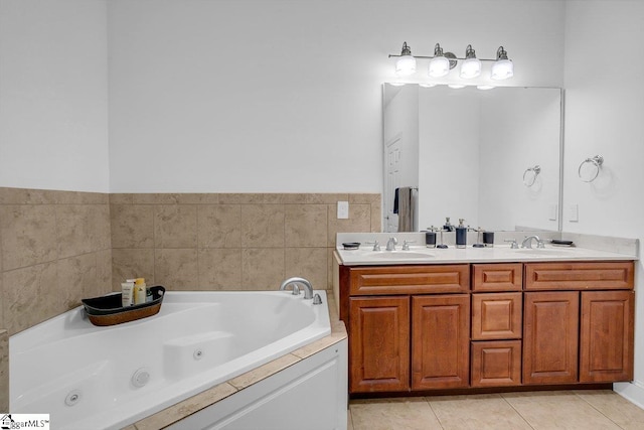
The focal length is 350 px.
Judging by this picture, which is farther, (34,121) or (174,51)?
(174,51)

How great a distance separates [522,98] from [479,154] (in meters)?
0.54

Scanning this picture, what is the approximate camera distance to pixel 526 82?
2539mm

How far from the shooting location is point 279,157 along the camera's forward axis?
2408mm

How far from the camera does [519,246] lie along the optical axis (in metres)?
2.51

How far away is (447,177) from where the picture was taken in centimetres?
246

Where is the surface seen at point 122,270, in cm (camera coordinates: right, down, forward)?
(-136, 38, 237)

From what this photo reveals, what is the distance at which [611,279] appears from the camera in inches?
79.5

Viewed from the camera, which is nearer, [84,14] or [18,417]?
[18,417]

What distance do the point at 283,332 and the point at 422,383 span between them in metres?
0.83

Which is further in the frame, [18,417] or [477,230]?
[477,230]

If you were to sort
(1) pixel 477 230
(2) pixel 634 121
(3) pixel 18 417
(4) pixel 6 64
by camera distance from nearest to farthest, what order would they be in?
(3) pixel 18 417
(4) pixel 6 64
(2) pixel 634 121
(1) pixel 477 230

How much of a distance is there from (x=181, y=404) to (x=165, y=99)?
1958 millimetres

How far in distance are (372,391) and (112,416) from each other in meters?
1.34

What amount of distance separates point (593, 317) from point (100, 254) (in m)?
3.00

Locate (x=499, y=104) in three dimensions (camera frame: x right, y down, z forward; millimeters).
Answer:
(1275, -795, 2502)

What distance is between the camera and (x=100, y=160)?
224 centimetres

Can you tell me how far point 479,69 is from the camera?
2395 mm

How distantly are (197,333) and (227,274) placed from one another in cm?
44

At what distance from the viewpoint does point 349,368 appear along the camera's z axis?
1.93 metres

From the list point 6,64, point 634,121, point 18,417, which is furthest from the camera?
point 634,121

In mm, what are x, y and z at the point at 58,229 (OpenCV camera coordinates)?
(-1393, 75, 1845)

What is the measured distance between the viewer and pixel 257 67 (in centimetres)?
238
